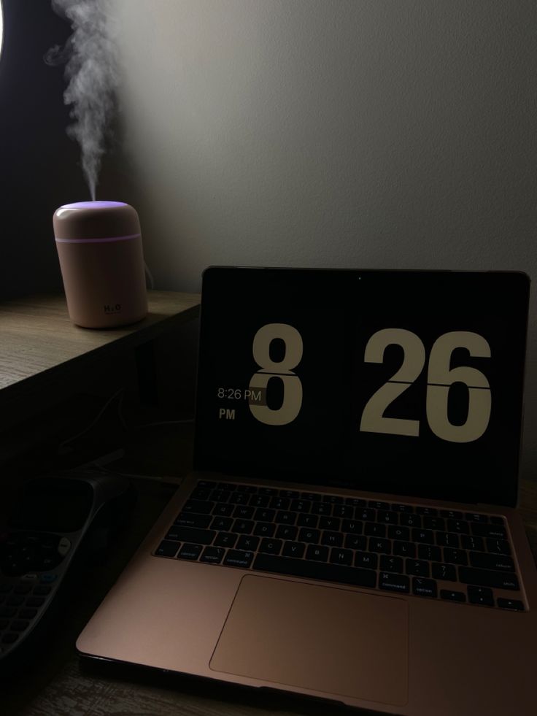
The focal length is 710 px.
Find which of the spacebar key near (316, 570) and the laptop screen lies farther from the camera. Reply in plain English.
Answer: When the spacebar key near (316, 570) and the laptop screen are compared by camera distance, the farther is the laptop screen.
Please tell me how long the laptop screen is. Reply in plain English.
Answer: The physical length of the laptop screen comes to roughly 291 millimeters.
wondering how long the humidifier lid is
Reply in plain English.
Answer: The span of the humidifier lid along its longest direction is 77 millimeters.
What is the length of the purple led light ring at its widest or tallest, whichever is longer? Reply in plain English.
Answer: Lengthwise, the purple led light ring comes in at around 74 millimeters.
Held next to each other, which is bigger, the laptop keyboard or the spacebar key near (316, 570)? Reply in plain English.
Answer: Going by longest dimension, the larger of the laptop keyboard and the spacebar key near (316, 570) is the laptop keyboard.
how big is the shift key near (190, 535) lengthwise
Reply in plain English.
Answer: Judging from the image, the shift key near (190, 535) is about 38 millimeters long.
